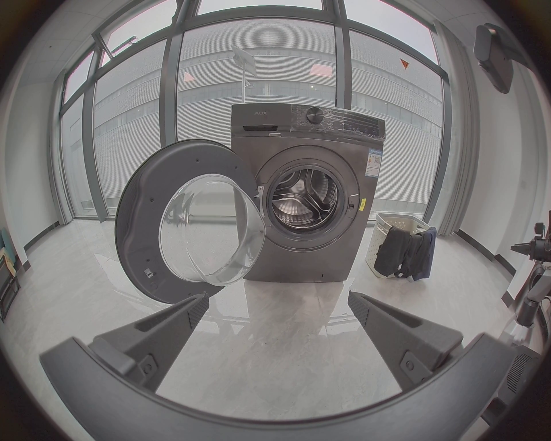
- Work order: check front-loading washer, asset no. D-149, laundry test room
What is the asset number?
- D-149
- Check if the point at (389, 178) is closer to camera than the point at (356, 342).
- no
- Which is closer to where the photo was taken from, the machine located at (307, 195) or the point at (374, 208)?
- the machine located at (307, 195)
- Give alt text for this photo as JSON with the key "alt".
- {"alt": "Fisheye view of a dark grey front-loading washing machine with its round door open, beside a basket of dark clothes in front of large windows"}
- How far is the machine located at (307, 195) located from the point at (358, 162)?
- 333 mm
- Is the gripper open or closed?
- Open
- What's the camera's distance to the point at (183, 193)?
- 285 mm
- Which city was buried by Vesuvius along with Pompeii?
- Herculaneum was also buried by the eruption of Vesuvius in AD 79.
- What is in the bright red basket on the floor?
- The basket is pale, holding dark clothes
